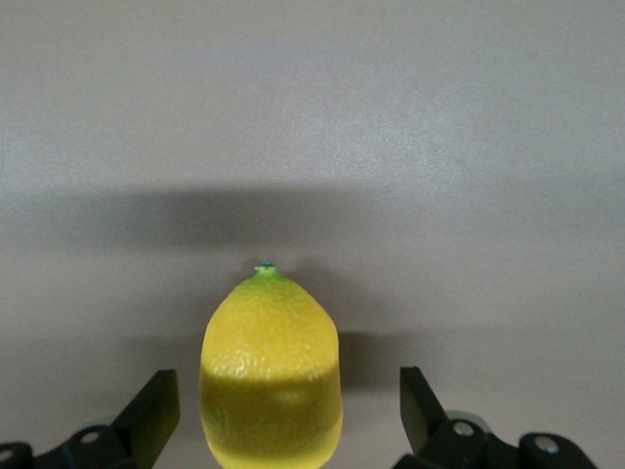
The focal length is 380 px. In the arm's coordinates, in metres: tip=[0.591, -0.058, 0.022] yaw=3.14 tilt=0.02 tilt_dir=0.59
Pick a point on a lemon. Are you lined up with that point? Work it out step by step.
Lemon: pixel (270, 378)
Going straight down, the gripper lands at: (289, 373)
Offset right in the picture ≈ -0.004 m
Offset up in the picture ≈ 0.012 m
Picture right, in the arm's axes = (cos(yaw), sin(yaw)) = (cos(3.14), sin(3.14)) = (-1.000, 0.002)
Picture up, in the arm's axes = (-sin(yaw), cos(yaw)) = (-0.002, -1.000)
Move = offset right × picture right + offset up × picture up = -0.004 × (-1.000, 0.002) + 0.012 × (-0.002, -1.000) = (0.004, -0.012) m
Goal = tip + move = (0.591, -0.058) + (0.004, -0.012) = (0.595, -0.070) m
Length of the move = √(0.004² + (-0.012)²) = 0.013 m
Lined up (within 0.02 m)? 0.013 < 0.02, so yes
